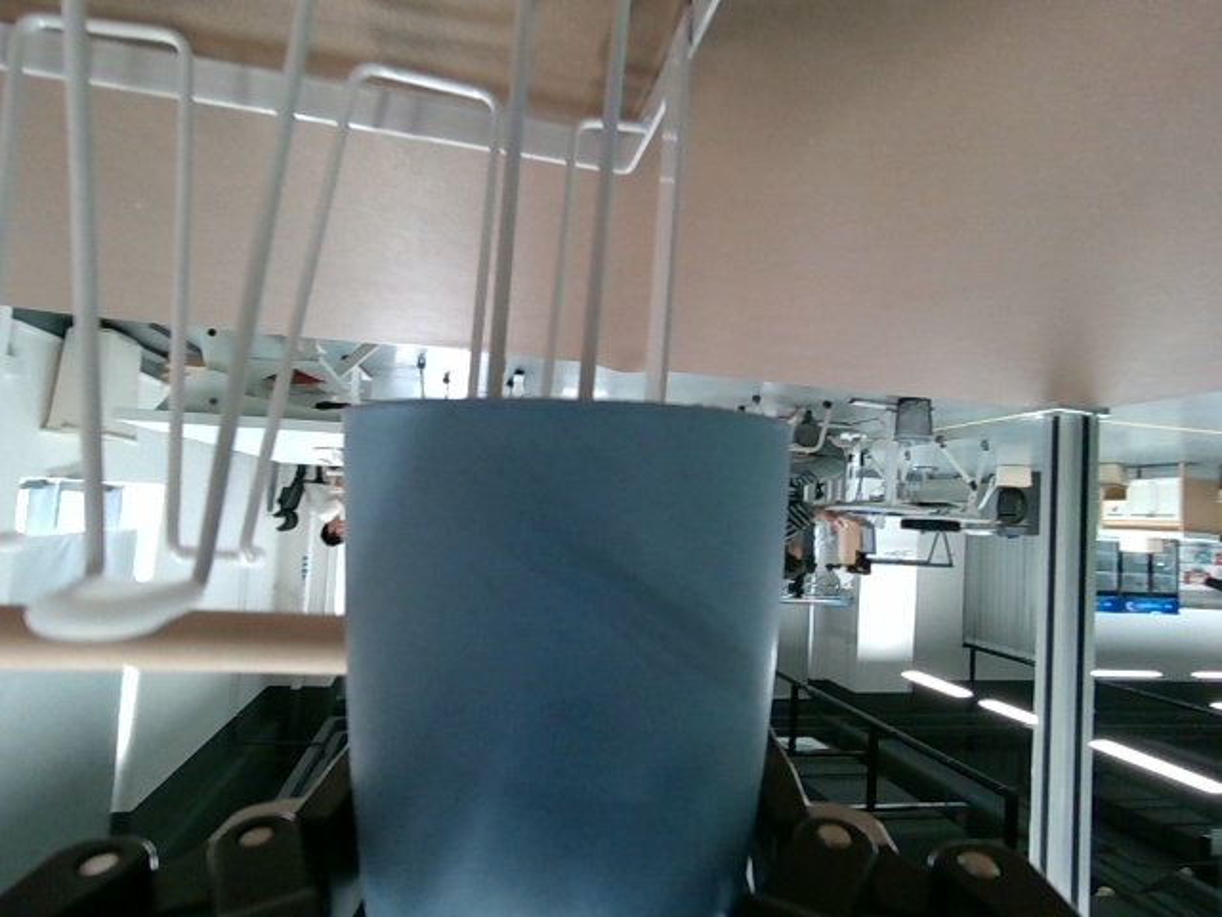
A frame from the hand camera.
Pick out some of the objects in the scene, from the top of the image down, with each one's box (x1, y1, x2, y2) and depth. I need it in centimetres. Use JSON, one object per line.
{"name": "white wire rack", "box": [0, 0, 716, 642], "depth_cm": 11.5}
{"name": "metal post", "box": [1029, 409, 1098, 909], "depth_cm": 75.7}
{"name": "wooden rod", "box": [0, 606, 348, 674], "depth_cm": 16.2}

